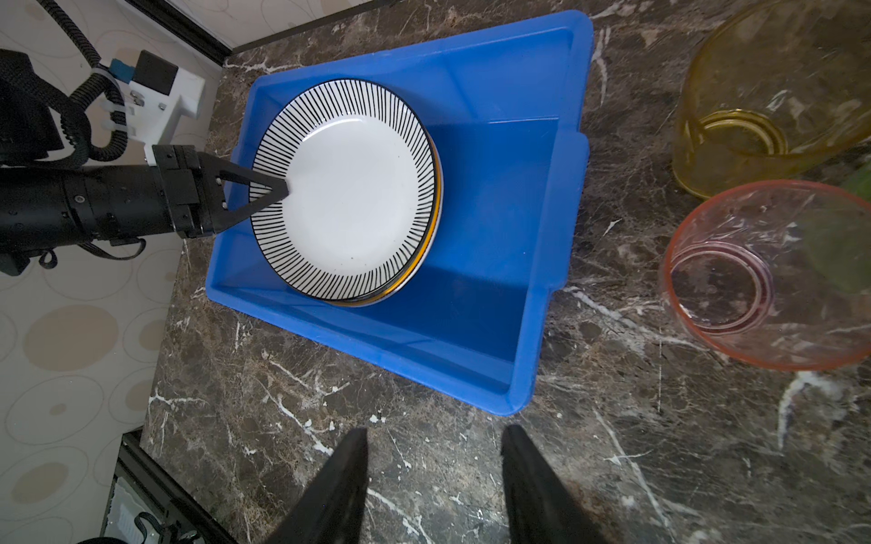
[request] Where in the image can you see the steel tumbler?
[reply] I can't find the steel tumbler in this picture.
[request] Give a pixel on the pink tumbler, and its distance along the optical axis in cm.
[reply] (763, 282), 20.7 centimeters
